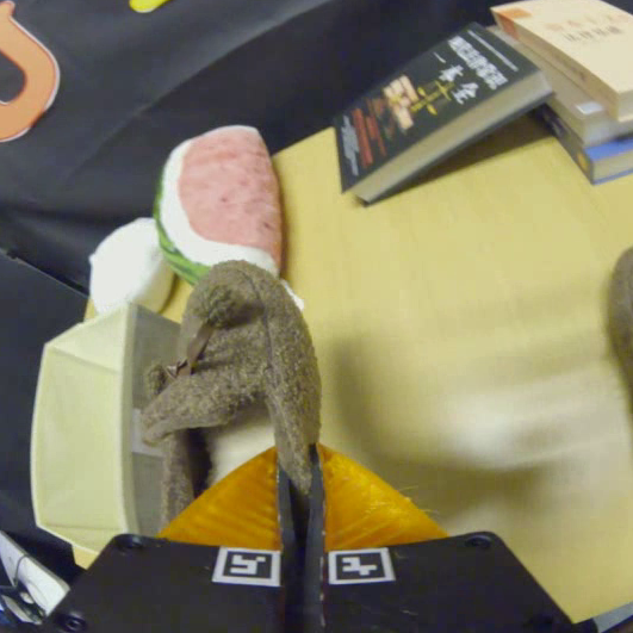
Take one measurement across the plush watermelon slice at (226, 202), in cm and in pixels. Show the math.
Real size ≈ 15.2 cm
Endpoints: (155, 211), (280, 196)
Apparent size = sqrt((280 - 155)^2 + (211 - 196)^2) = 126 px
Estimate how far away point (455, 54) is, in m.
0.357
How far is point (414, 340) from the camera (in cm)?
33.2
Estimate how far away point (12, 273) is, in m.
0.812
